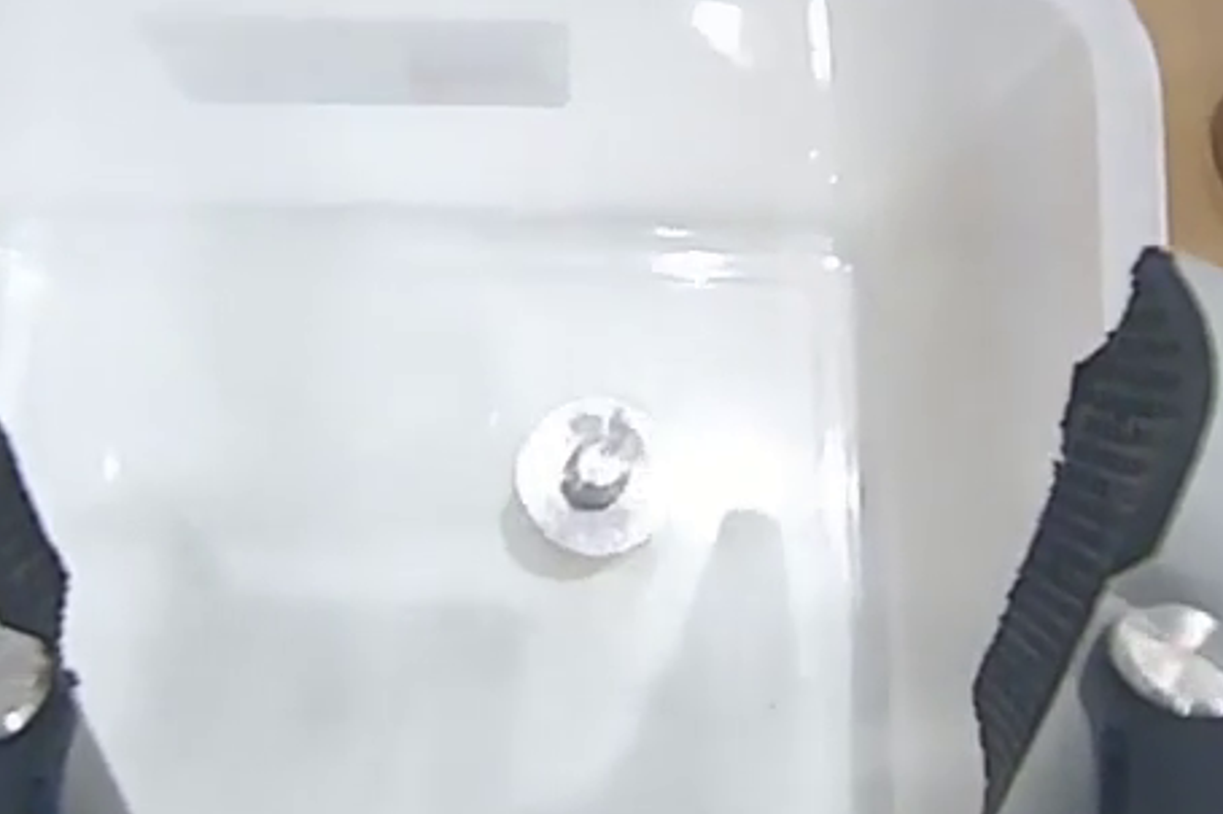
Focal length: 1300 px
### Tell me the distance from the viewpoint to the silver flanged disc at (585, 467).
19.4 cm.

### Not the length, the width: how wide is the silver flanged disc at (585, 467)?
2.1 cm.

